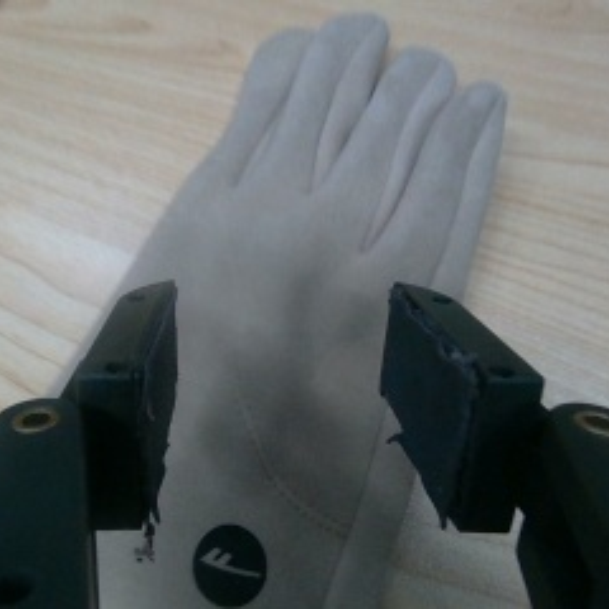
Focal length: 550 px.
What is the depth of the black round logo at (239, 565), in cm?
10.1
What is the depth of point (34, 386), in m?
0.145
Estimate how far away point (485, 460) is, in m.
0.072
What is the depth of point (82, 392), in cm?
7.1
